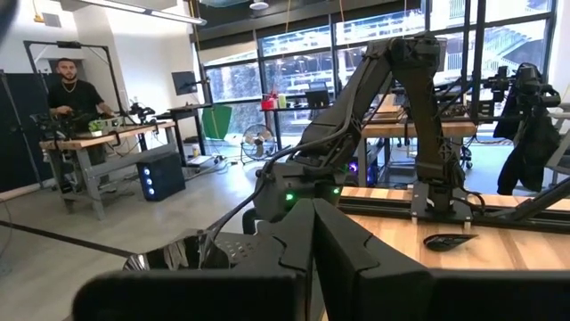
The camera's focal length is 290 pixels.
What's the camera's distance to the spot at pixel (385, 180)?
2.89m.
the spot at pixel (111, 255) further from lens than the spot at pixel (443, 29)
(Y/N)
N.
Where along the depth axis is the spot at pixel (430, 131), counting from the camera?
0.59m.
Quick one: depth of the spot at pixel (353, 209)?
0.76m.
